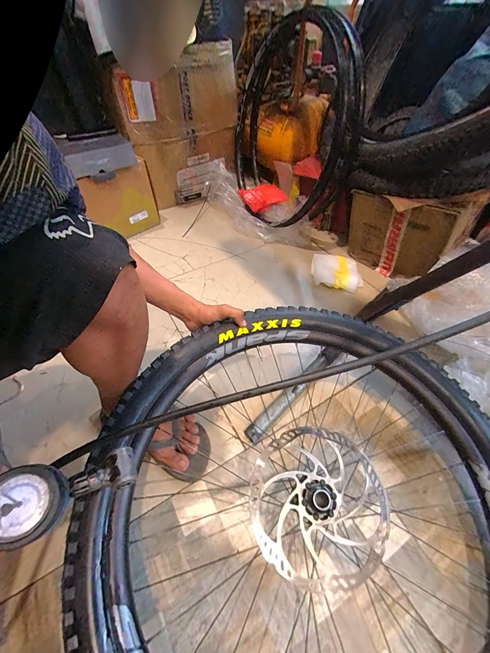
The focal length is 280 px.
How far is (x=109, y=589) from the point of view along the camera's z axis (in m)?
0.359

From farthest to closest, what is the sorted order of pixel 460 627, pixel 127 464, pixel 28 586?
1. pixel 28 586
2. pixel 460 627
3. pixel 127 464

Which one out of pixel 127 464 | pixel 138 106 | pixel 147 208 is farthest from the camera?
pixel 147 208

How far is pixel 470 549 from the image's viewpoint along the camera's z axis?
461 millimetres

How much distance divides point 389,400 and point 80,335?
0.615 m

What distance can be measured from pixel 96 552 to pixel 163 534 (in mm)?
144

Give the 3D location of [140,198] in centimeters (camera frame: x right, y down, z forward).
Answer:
(-39.3, -47.9, 104.8)

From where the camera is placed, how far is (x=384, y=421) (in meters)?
0.602

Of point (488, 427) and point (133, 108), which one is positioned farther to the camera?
point (133, 108)

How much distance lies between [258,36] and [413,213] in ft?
2.981

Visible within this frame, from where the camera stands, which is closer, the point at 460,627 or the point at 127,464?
the point at 127,464

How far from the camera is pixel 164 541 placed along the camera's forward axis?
19.01 inches

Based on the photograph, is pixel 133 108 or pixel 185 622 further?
pixel 133 108

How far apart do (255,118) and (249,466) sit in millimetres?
1260

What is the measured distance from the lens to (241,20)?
3.503 feet

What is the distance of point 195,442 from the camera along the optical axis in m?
0.563

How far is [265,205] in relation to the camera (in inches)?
43.73

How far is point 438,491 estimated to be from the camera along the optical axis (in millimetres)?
511

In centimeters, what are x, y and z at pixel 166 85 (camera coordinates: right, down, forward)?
(-25.6, -78.5, 91.1)

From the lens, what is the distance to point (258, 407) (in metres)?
0.658

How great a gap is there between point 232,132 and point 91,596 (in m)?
1.375

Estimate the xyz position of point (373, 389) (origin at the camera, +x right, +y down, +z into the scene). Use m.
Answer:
(0.300, 0.146, 0.651)

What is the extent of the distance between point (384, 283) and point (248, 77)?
3.251ft
